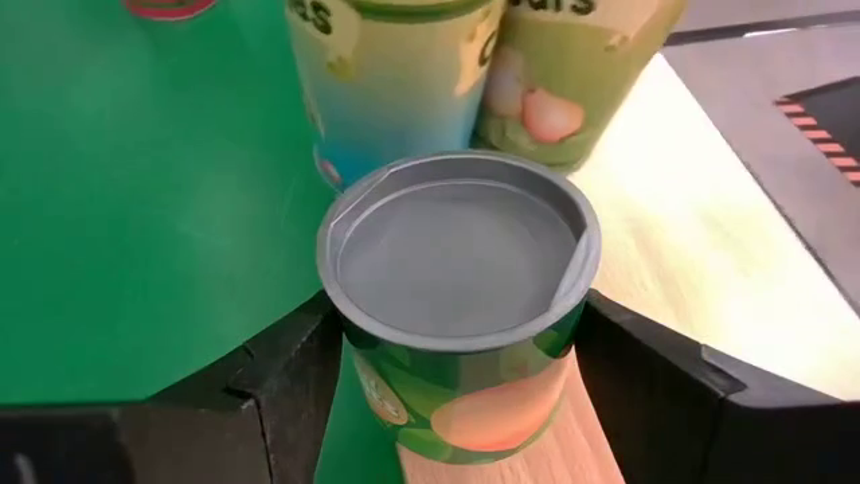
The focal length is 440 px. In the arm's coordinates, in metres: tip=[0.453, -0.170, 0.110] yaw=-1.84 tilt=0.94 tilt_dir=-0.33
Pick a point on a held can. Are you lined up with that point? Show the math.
Held can: at (457, 316)
Where the gripper would land if it went straight down: (472, 317)
Gap right in the picture ~ -0.005 m
Gap up in the picture ~ -0.004 m
Picture right, in the arm's axes = (cos(yaw), sin(yaw)) = (cos(-1.84), sin(-1.84)) = (-0.266, -0.964)
Picture up, in the arm's axes = (-sin(yaw), cos(yaw)) = (0.964, -0.266)
Move = gap right * picture right + gap up * picture up = -0.005 * (-0.266, -0.964) + (-0.004) * (0.964, -0.266) = (-0.003, 0.006) m
Goal = tip + move = (0.453, -0.170) + (-0.003, 0.006) = (0.450, -0.164) m
Distance to move = sqrt((-0.003)**2 + 0.006**2) = 0.007 m
Lined up (within 0.02 m)? 0.007 < 0.02, so yes
